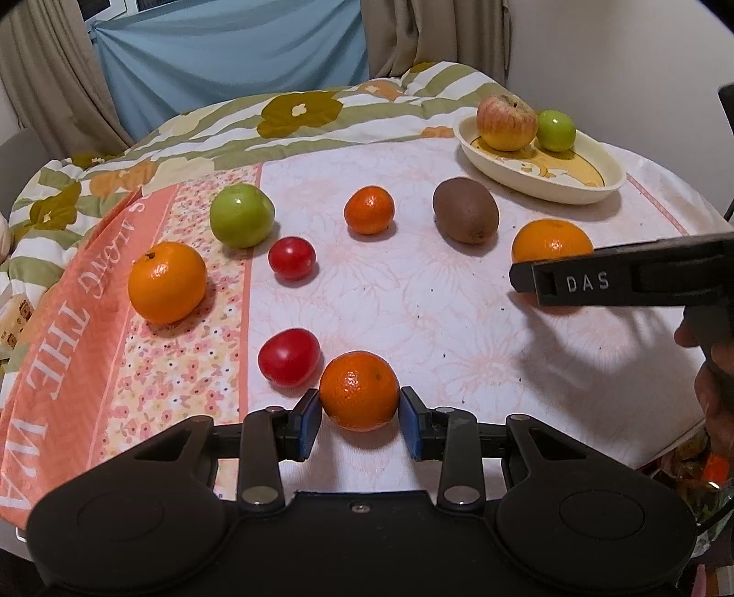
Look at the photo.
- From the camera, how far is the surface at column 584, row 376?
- 173mm
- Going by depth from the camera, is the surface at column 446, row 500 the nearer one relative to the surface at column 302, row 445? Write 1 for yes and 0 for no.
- 1
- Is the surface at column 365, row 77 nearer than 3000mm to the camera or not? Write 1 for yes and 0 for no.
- 1
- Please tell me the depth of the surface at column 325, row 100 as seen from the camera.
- 842mm
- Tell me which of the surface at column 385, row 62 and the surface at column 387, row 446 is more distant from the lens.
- the surface at column 385, row 62
